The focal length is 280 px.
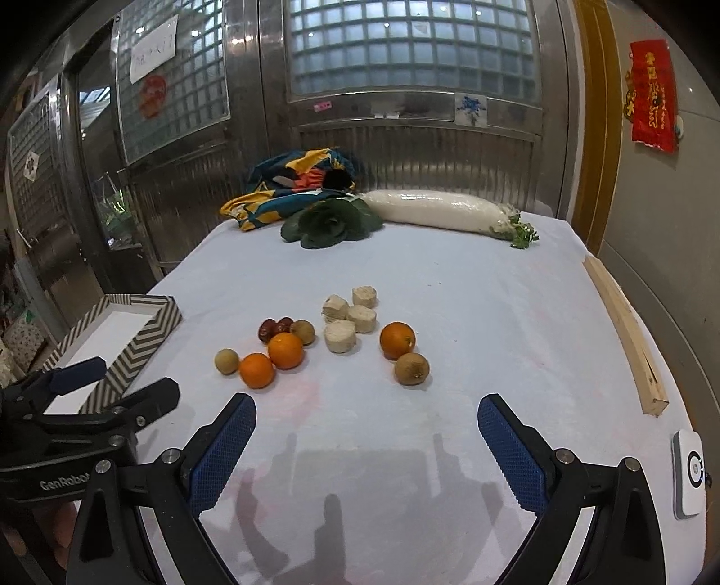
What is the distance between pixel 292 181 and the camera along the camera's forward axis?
61.8cm

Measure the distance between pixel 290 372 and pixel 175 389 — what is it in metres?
0.129

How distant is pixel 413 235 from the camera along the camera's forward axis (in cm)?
46.5

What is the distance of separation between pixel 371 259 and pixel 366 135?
416 millimetres

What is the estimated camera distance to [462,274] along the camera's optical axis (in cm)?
36.1

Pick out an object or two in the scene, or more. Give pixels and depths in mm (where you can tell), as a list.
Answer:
- wooden strip (623, 333)
- brownish fruit (412, 368): 219 mm
- orange (397, 340): 239 mm

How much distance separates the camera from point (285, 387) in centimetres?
23.6

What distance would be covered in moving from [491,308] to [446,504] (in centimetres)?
22.4

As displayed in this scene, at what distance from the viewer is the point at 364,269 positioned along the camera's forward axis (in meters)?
0.382

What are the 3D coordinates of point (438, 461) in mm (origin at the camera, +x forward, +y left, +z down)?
(175, -55, 101)

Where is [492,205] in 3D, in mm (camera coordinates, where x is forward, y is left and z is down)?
(431, -234, -205)

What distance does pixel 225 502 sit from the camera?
0.153m

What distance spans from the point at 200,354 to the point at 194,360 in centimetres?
1.0

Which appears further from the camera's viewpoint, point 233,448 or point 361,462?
point 361,462

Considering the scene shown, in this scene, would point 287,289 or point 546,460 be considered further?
point 287,289

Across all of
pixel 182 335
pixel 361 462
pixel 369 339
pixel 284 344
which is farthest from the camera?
pixel 182 335

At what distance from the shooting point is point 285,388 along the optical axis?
236 millimetres

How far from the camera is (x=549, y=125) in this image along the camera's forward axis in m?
0.432
